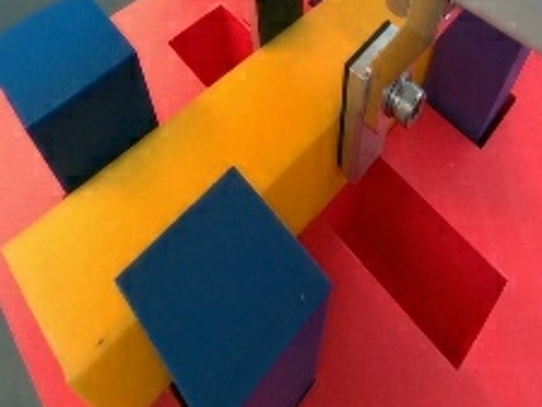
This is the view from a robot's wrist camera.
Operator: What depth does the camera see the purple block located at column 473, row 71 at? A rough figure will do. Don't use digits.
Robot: fifteen centimetres
